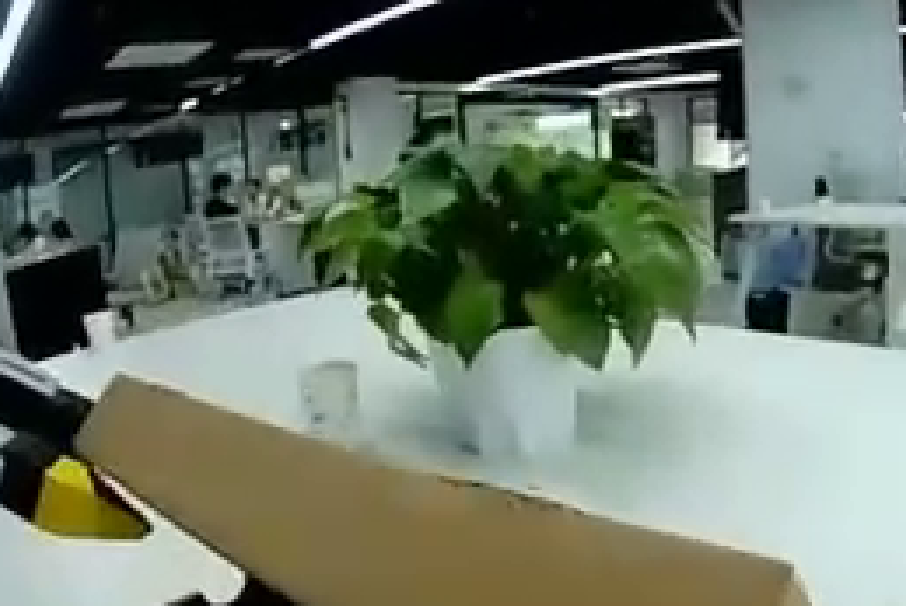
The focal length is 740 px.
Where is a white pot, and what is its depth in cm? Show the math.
Pixel: (508, 401)
Opposite edges: (450, 412), (579, 379)
Size in pixels = sqrt((579 - 450)**2 + (412 - 379)**2) = 133 px
True size ~ 13.1 cm
Depth = focal length * true size / size in pixels = 740 * 13.1 / 133 = 72.9 cm
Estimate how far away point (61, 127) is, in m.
5.406
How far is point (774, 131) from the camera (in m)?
5.380
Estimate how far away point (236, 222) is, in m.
5.585
